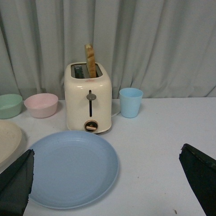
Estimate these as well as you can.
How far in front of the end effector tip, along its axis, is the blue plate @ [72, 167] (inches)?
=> 8.8
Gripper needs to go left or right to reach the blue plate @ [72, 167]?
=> left
